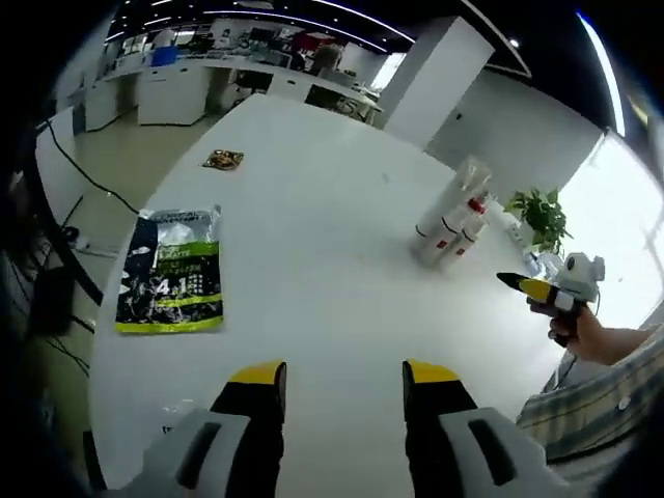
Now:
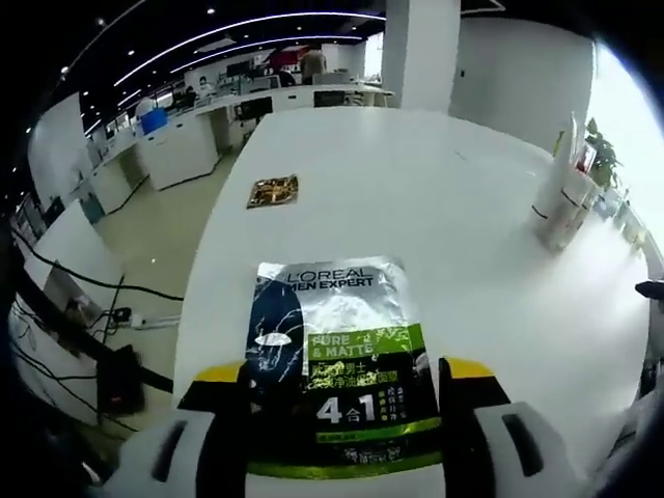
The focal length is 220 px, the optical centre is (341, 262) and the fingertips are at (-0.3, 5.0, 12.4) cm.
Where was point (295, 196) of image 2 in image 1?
[235, 167]
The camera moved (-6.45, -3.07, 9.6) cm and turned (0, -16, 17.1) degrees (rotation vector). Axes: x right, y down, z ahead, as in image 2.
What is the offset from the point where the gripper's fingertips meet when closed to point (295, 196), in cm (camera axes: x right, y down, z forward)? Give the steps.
Match in image 1: (235, 167)
Lens distortion: too large to triangulate
Estimated depth ≈ 25.0 cm
Right of the camera ≈ -5.6 cm
Down from the camera ≈ -7.8 cm
From the fingertips = (right, down, depth) - fingertips = (-5.6, -7.8, 25.0) - (-0.3, 5.0, 12.4) = (-5.3, -12.8, 12.6) cm
Between the fingers? no
